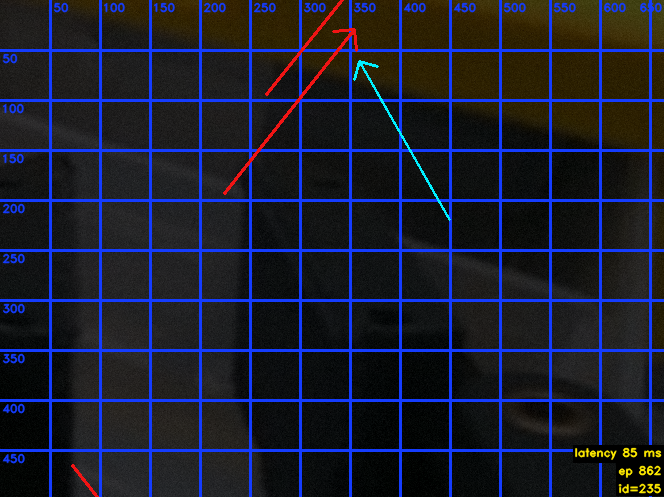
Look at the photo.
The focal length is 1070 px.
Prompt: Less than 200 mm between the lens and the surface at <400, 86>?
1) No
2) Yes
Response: 2) Yes

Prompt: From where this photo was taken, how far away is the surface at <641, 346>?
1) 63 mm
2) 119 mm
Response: 2) 119 mm

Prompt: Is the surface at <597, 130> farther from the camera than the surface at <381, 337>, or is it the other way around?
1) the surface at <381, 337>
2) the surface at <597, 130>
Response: 2) the surface at <597, 130>

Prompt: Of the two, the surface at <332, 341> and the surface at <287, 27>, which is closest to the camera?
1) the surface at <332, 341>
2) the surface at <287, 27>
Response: 1) the surface at <332, 341>

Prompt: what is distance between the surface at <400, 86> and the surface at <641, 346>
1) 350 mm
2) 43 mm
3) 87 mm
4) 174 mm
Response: 2) 43 mm

